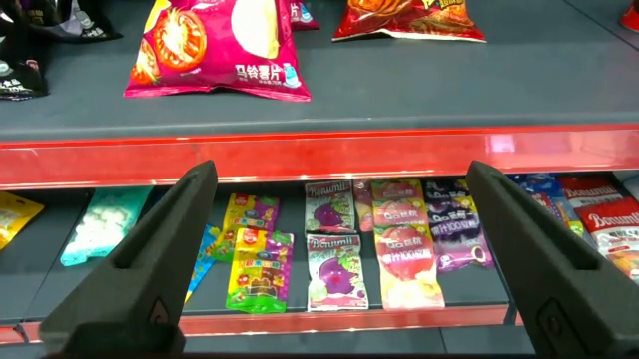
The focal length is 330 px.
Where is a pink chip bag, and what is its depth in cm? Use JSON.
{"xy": [215, 45], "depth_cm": 26.2}
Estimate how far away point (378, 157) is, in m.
0.27
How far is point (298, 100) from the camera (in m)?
0.29
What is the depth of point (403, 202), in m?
0.70
